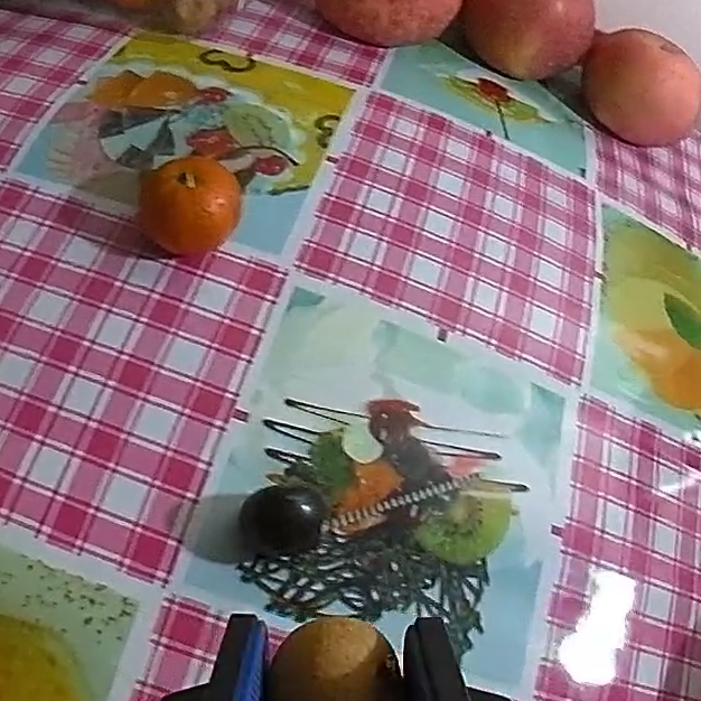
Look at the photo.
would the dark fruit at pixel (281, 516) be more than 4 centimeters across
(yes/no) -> no
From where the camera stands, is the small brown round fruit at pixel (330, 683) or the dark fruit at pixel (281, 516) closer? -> the small brown round fruit
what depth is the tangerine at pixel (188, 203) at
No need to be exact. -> 22 centimeters
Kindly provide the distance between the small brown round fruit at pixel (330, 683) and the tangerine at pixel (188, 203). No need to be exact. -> 17 centimeters
